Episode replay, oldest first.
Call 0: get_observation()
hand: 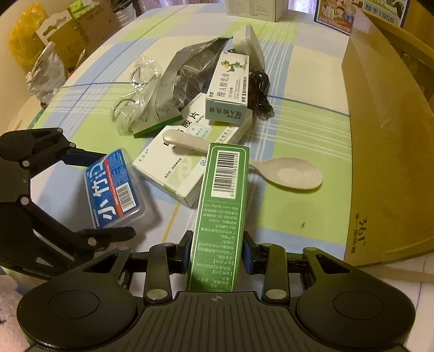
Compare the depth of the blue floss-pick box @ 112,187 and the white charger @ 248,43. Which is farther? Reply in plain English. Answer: The more distant is the white charger.
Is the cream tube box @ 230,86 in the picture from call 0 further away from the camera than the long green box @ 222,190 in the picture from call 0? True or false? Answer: true
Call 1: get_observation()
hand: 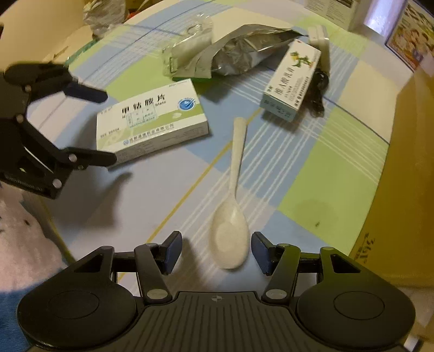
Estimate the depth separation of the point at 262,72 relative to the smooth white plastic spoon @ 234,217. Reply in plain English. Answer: By about 6 centimetres.
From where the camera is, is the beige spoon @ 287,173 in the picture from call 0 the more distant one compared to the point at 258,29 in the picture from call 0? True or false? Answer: false
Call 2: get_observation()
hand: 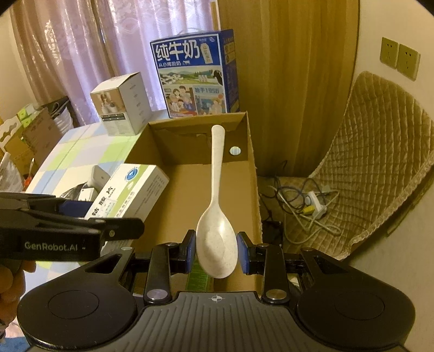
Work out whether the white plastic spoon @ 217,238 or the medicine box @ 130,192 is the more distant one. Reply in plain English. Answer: Looks like the medicine box.
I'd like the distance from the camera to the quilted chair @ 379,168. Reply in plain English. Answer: It's about 45 centimetres away.
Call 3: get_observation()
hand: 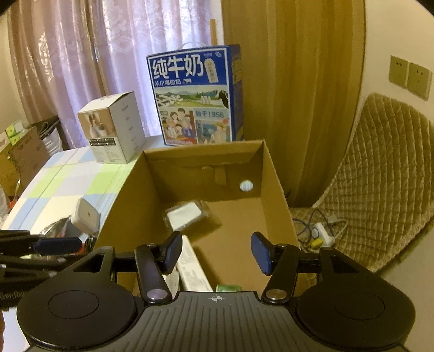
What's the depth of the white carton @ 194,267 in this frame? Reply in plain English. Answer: I'd say 25 centimetres.
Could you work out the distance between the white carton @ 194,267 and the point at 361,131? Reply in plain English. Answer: Approximately 65 centimetres.
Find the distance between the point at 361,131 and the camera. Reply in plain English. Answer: Roughly 53 centimetres.
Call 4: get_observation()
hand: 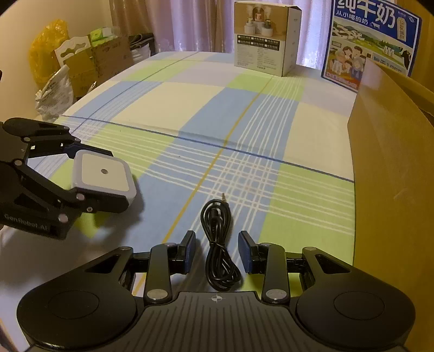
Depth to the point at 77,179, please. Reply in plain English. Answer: Around 14 centimetres.
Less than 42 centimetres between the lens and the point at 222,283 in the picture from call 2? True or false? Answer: true
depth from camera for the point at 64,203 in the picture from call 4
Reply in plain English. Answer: Its depth is about 11 centimetres.
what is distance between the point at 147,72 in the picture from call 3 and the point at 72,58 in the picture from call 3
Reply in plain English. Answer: I'd say 65 centimetres.
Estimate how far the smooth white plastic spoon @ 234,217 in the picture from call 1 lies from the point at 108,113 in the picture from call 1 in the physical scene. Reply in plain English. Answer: approx 18 centimetres
